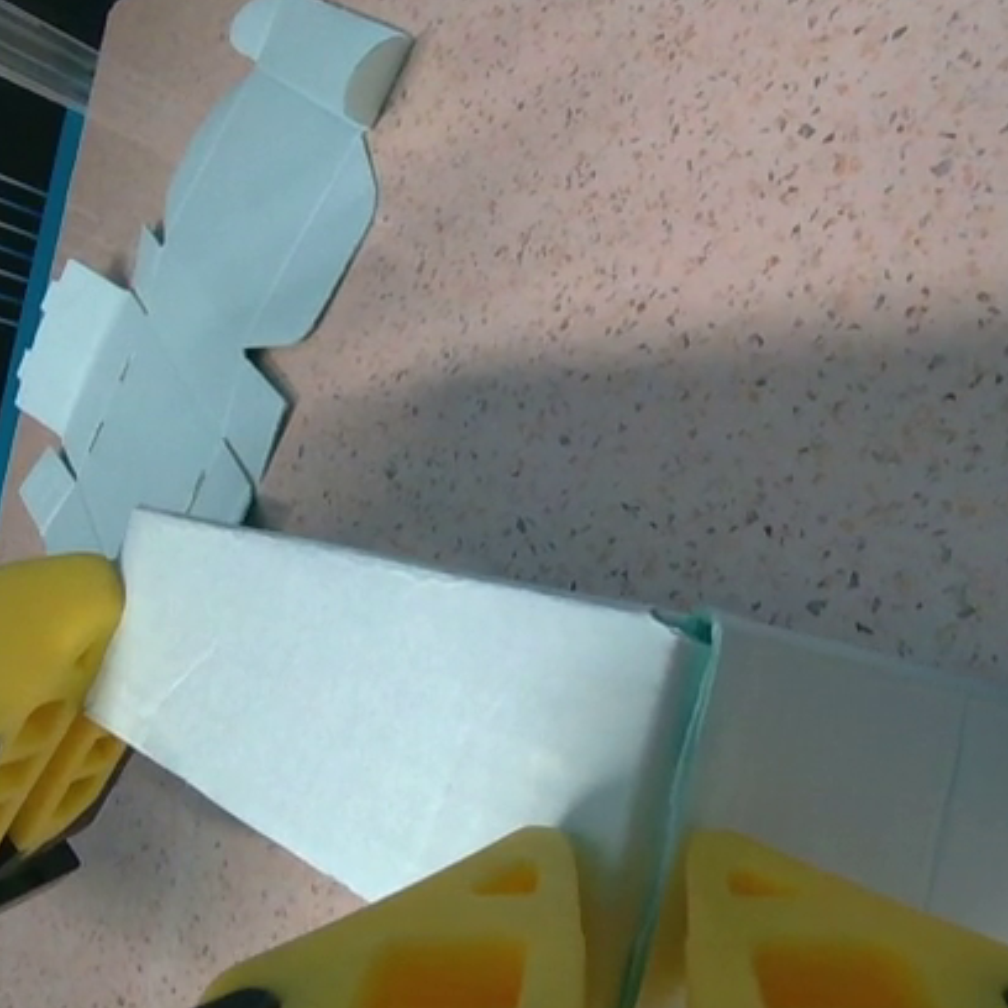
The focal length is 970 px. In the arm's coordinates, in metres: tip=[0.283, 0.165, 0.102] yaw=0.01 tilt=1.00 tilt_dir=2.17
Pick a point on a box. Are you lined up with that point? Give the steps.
Box: at (399, 688)
Going straight down, the gripper lands at: (638, 885)
Error right in the image ≈ -0.033 m
Error up in the image ≈ 0.021 m
Image right, in the arm's axes = (cos(yaw), sin(yaw)) = (cos(0.01), sin(0.01)) = (1.000, 0.010)
Image up, in the arm's axes = (-sin(yaw), cos(yaw)) = (-0.010, 1.000)
Move = error right · image right + error up · image up = -0.033 · (1.000, 0.010) + 0.021 · (-0.010, 1.000) = (-0.033, 0.021) m
New position = tip + move = (0.283, 0.165) + (-0.033, 0.021) = (0.250, 0.186) m
Length of the move = √((-0.033)² + 0.021²) = 0.039 m
Lined up (within 0.02 m)? 0.039 ≥ 0.02, so no
